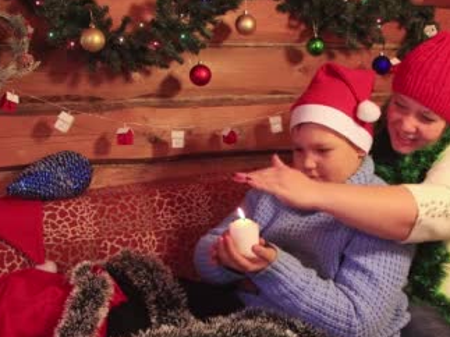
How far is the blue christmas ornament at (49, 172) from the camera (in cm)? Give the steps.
Opposite edges: (5, 187), (93, 175)
Physical size ≈ 27.4 cm
Size in pixels = √((93 − 5)² + (187 − 175)²) = 89 px
Focal length ≈ 620 px
Distance from the camera = focal length × physical size / size in pixels = 620 × 27.4 / 89 = 190.9 cm
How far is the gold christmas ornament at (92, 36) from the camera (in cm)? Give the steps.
Opposite edges: (92, 24), (92, 52)
Physical size ≈ 8.7 cm
Size in pixels = 52 − 24 = 28 px
Distance from the camera = focal length × physical size / size in pixels = 620 × 8.7 / 28 = 192.6 cm
